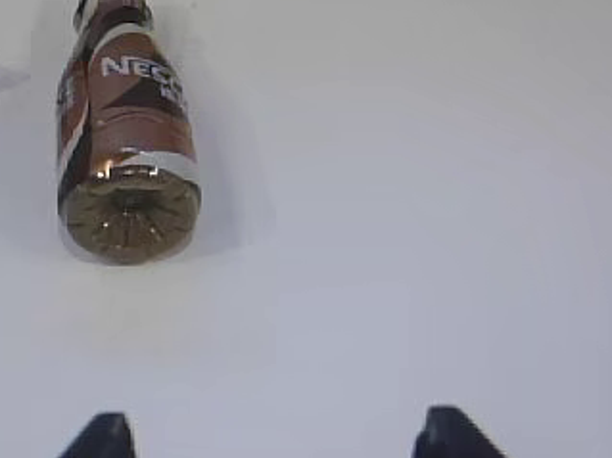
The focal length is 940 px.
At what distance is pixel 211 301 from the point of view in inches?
15.54

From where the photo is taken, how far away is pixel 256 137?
458 mm

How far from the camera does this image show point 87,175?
0.363m

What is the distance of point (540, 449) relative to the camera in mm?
364

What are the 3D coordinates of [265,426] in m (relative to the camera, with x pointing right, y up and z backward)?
(-0.016, -0.076, -0.361)

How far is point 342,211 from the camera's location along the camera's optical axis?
0.431 meters

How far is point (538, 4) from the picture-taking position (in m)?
0.539

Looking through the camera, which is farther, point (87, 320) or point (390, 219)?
point (390, 219)

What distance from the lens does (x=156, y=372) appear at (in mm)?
371

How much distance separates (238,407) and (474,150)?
18.1 cm

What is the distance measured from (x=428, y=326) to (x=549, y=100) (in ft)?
0.526

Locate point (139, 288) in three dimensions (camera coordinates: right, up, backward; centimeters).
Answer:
(-7.1, -2.5, -39.6)

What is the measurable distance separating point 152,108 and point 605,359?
213 mm

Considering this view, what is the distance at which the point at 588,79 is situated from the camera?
0.502 meters

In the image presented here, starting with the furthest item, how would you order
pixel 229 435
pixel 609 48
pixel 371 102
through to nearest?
pixel 609 48 > pixel 371 102 > pixel 229 435

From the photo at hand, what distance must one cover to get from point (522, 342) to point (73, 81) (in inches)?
8.64

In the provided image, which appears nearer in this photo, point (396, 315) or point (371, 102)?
point (396, 315)

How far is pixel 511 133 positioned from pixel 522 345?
0.125m

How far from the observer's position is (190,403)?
0.364 meters

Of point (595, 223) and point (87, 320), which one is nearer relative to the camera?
point (87, 320)

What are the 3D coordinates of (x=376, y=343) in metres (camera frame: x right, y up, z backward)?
(0.029, -0.047, -0.387)

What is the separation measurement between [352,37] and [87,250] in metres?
0.201

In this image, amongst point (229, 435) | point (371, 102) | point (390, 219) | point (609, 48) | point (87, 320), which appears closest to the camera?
point (229, 435)
